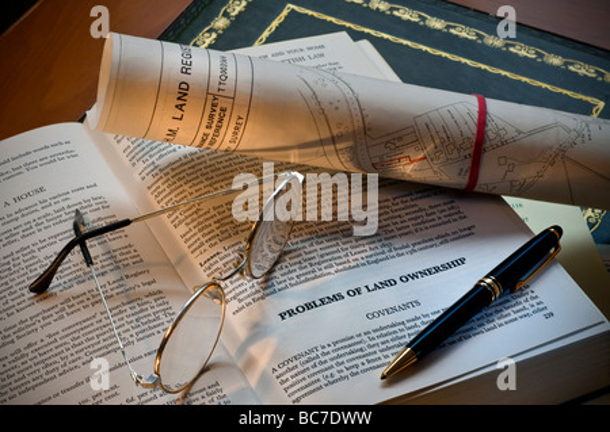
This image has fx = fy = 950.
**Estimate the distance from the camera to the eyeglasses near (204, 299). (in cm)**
49.5

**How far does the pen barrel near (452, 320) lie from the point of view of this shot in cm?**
48.9

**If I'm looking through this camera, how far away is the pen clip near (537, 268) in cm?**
51.6

